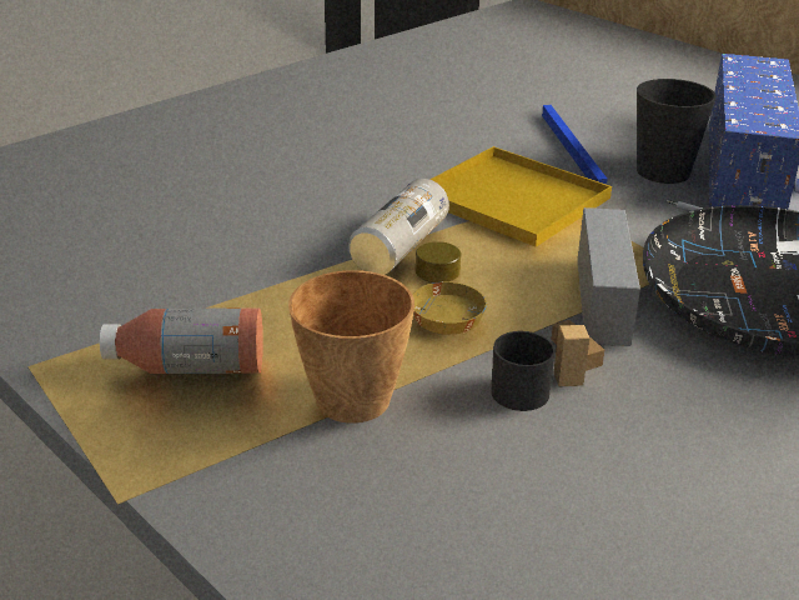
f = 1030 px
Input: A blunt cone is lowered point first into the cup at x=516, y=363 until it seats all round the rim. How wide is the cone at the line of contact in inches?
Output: 2
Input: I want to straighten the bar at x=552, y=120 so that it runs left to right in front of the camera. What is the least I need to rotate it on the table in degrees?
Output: 81
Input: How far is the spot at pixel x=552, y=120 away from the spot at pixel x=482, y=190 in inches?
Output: 9
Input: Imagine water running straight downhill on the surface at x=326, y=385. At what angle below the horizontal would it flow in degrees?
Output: 77
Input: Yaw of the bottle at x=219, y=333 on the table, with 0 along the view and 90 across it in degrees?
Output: 88
